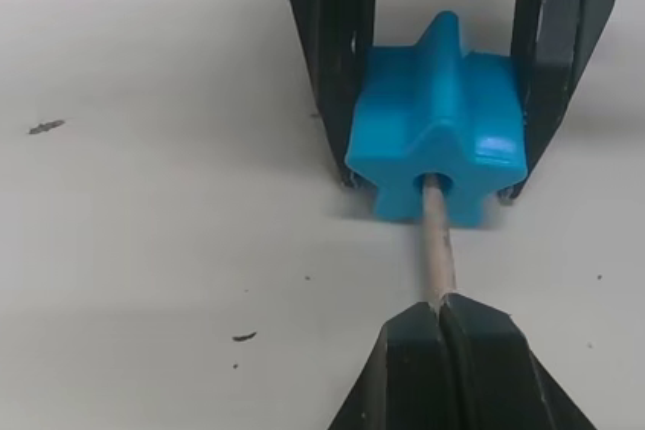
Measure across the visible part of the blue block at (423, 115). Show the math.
True span ≈ 3.3 cm
Endpoints: (354, 109), (524, 125)
Apparent span = √((524 − 354)² + (125 − 109)²) = 171 px
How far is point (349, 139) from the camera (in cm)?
12.1
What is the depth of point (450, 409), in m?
0.067
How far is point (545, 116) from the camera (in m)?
0.118
